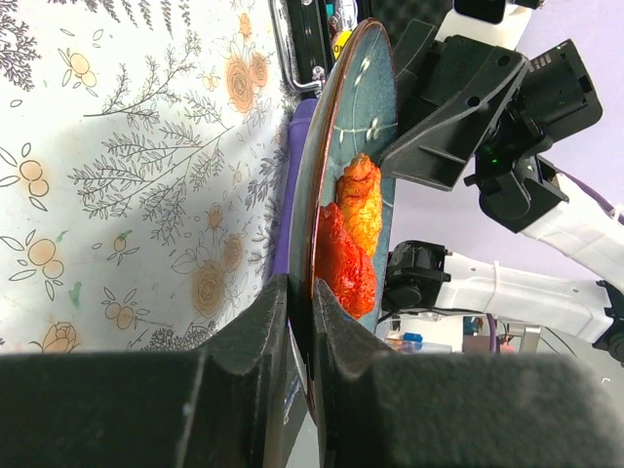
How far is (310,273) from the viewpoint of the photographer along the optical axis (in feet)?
0.440

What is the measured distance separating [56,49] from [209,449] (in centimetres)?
20.5

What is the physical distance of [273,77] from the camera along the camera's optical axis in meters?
0.379

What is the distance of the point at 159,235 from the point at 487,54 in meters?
0.250

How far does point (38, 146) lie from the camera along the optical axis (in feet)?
0.558

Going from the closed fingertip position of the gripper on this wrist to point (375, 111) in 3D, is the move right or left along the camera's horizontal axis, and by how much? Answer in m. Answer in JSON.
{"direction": "right", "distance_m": 0.044}

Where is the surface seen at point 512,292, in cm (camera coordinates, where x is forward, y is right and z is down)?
(46.9, 25.7, 6.8)

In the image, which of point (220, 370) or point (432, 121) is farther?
point (432, 121)

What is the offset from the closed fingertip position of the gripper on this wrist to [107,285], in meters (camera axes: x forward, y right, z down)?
(0.056, -0.105, 0.008)

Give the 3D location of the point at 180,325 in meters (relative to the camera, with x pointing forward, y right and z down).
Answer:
(0.259, -0.084, 0.059)

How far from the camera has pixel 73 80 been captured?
18.5 cm

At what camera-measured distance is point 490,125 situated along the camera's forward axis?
262 mm

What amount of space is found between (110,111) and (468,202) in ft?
2.273

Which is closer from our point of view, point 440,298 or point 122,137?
point 122,137

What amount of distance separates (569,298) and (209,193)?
44.2 cm

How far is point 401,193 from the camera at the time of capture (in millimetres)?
791

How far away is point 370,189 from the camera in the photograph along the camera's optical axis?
8.12 inches

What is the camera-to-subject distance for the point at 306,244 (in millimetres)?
133

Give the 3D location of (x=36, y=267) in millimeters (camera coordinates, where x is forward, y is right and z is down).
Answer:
(170, -121, 14)

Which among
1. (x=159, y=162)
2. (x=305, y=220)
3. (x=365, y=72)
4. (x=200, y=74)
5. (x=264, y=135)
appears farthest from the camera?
(x=264, y=135)

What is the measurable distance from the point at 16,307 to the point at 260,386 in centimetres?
15.5

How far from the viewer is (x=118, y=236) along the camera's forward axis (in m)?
0.211

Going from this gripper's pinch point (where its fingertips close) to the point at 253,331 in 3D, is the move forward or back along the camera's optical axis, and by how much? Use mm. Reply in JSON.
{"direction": "back", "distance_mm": 60}

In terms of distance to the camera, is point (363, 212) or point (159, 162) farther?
point (159, 162)

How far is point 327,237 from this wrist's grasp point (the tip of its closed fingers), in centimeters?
2.9

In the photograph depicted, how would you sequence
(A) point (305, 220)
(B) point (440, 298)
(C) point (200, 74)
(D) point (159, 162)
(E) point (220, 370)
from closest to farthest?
(E) point (220, 370), (A) point (305, 220), (D) point (159, 162), (C) point (200, 74), (B) point (440, 298)

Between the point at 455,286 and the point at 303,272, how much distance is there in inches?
15.75
